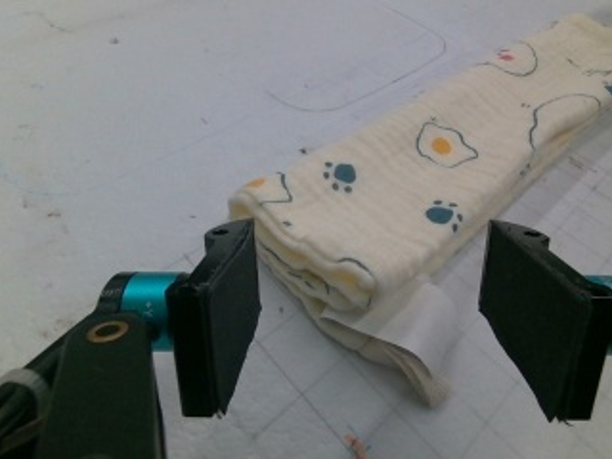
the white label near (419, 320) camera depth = 14.1 cm
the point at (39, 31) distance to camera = 27.2 cm
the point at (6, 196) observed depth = 18.6 cm
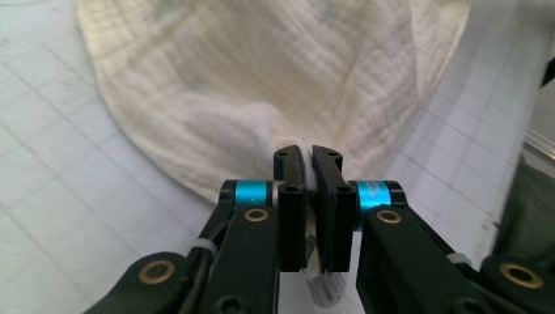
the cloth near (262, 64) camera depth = 13.4 cm
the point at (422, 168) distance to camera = 15.1 cm
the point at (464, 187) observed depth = 14.9 cm
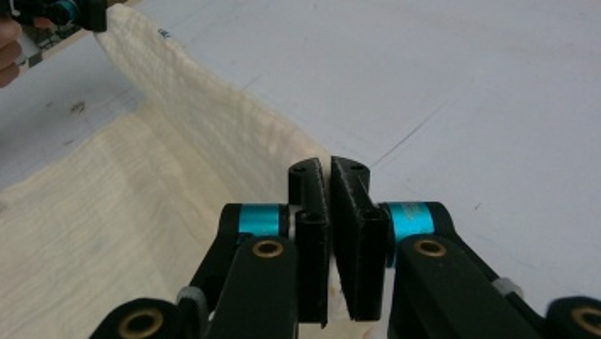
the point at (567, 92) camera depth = 22.3 cm
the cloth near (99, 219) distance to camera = 25.8 cm
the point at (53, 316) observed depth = 21.5 cm
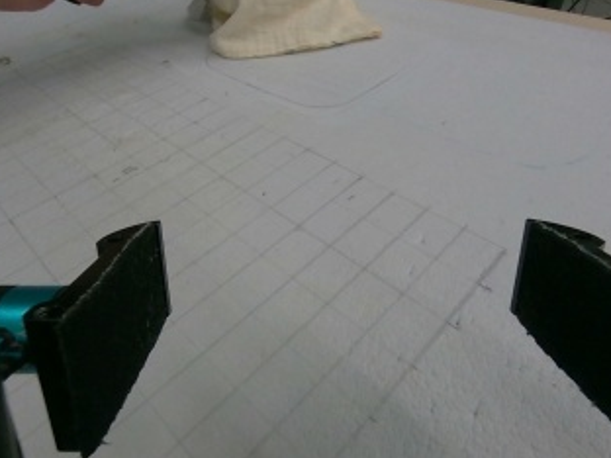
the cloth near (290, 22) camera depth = 35.5 cm
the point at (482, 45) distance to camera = 33.0 cm
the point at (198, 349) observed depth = 15.8 cm
